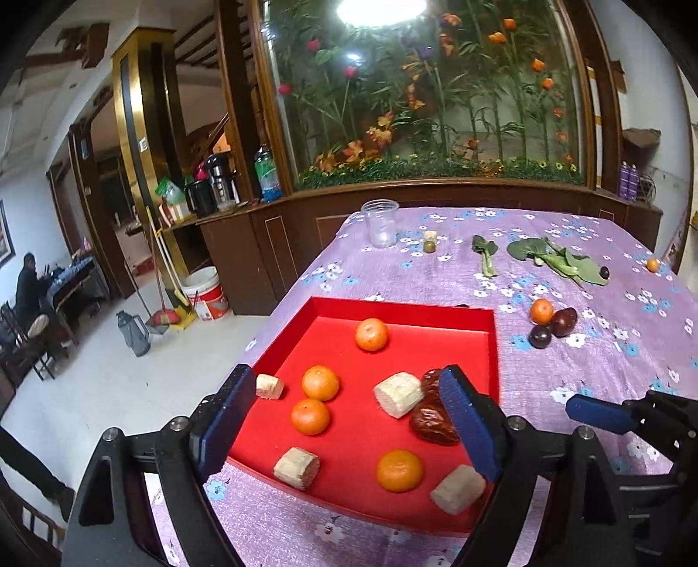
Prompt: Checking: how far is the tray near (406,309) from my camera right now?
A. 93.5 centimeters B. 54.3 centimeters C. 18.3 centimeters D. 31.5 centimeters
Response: D

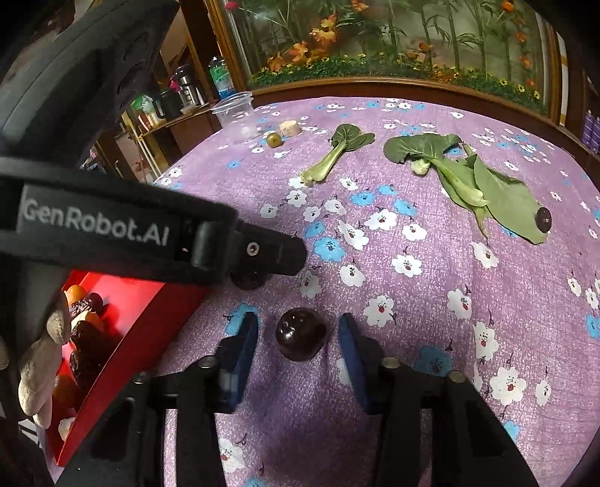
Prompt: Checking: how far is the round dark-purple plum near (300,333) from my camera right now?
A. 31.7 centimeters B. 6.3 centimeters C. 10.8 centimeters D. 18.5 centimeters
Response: C

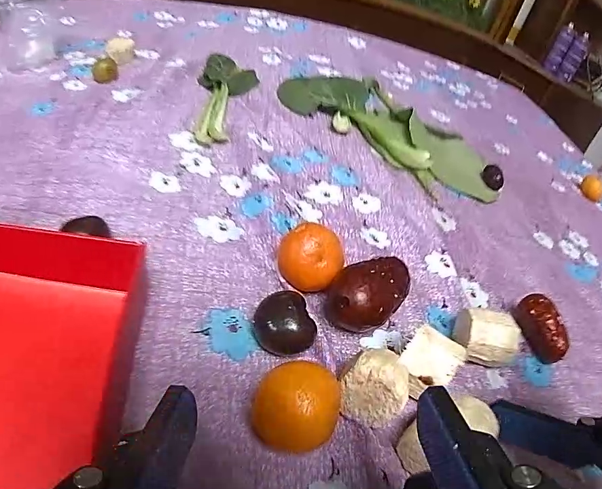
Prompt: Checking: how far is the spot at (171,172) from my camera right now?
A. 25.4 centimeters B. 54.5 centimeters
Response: A

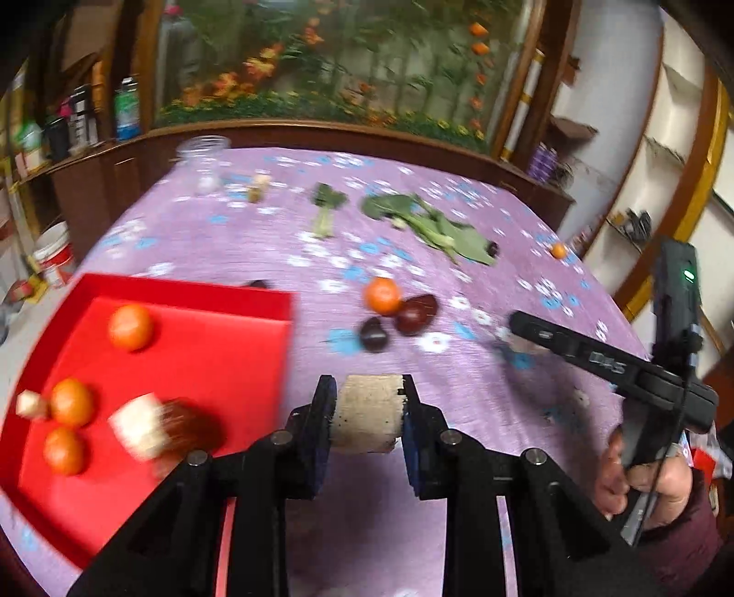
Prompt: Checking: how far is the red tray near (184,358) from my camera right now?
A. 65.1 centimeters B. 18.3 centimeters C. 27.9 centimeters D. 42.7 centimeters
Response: B

